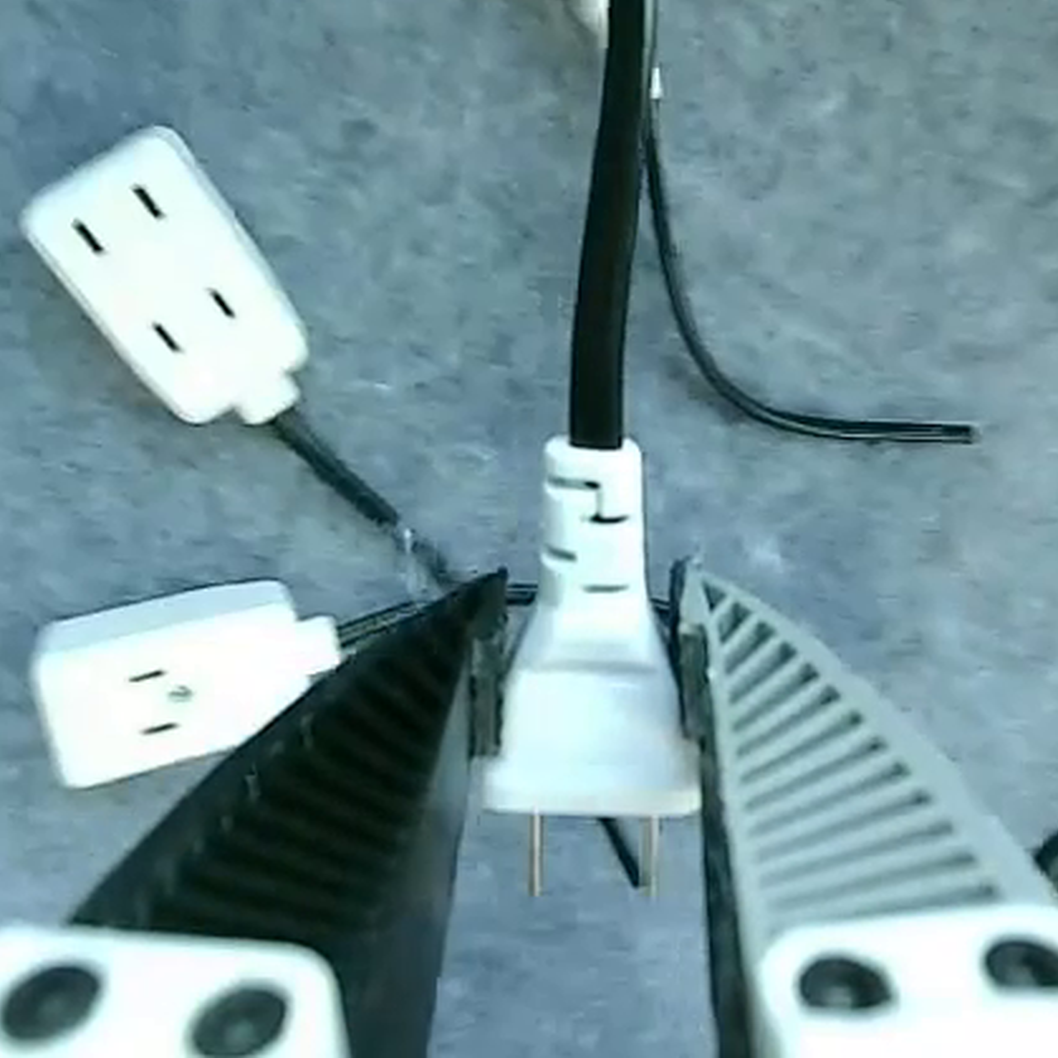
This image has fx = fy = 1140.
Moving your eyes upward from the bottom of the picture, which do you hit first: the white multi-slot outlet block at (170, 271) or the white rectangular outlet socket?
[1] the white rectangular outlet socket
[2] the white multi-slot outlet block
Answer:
1
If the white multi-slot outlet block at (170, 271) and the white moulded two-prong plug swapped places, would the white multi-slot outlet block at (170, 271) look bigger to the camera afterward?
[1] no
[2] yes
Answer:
2
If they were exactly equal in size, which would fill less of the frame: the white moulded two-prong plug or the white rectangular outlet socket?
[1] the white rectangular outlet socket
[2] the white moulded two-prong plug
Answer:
1
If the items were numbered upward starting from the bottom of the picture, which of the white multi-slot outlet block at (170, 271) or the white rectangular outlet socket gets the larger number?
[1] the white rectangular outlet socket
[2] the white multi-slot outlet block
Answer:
2
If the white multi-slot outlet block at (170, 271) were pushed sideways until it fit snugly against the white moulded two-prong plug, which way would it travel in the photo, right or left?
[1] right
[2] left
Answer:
1
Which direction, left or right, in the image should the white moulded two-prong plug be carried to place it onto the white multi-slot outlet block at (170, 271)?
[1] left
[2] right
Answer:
1
